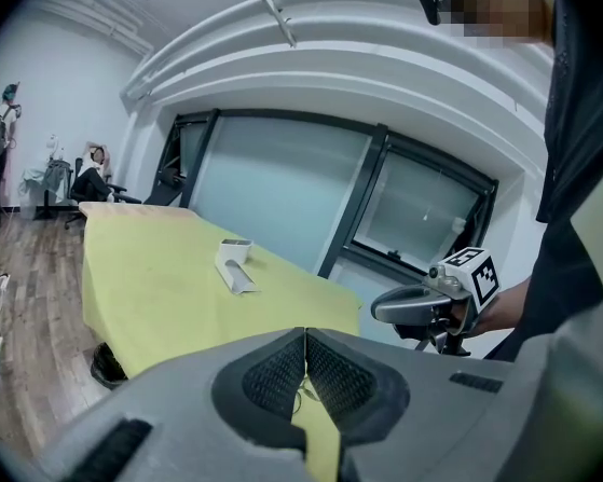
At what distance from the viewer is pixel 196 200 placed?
1652 mm

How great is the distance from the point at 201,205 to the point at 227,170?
0.499 m

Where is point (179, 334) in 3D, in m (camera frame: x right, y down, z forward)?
(-0.229, 0.173, 0.235)

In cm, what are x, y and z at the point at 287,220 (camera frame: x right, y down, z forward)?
(-11.1, -16.3, 127.8)

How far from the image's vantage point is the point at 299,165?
1.226 meters

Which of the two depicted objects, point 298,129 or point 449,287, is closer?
point 449,287

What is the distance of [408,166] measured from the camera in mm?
1024

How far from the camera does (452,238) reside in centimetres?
97.6

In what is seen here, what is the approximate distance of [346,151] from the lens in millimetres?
1095

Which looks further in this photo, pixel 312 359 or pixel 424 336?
pixel 424 336

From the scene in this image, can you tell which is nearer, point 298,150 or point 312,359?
point 312,359

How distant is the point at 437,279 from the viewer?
204mm

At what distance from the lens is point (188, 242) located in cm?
62.7

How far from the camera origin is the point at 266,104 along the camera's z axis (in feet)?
3.790

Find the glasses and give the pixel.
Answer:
(303,391)

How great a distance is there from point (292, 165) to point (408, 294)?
1.255 meters

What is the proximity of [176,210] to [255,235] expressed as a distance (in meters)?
0.654

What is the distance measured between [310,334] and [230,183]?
166.2 centimetres
